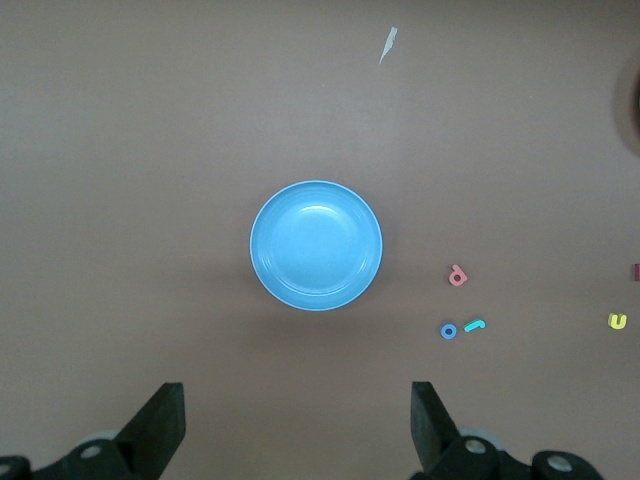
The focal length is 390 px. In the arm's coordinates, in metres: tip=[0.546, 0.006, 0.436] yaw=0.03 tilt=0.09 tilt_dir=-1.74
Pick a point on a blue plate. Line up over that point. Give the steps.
Blue plate: pixel (316, 237)
Where the gripper would land: (321, 234)
Gap right in the image ≈ -0.008 m
Gap up in the image ≈ -0.005 m
Image right, in the arm's axes = (cos(yaw), sin(yaw)) = (cos(0.03), sin(0.03)) = (1.000, 0.030)
Image up, in the arm's axes = (-sin(yaw), cos(yaw)) = (-0.030, 1.000)
Move = gap right * image right + gap up * image up = -0.008 * (1.000, 0.030) + (-0.005) * (-0.030, 1.000) = (-0.008, -0.005) m
Target = tip + move = (0.546, 0.006) + (-0.008, -0.005) = (0.538, 0.001) m
Distance to move = sqrt((-0.008)^2 + (-0.005)^2) = 0.009 m
Lined up before moving (within 0.02 m)? 0.009 < 0.02, so yes
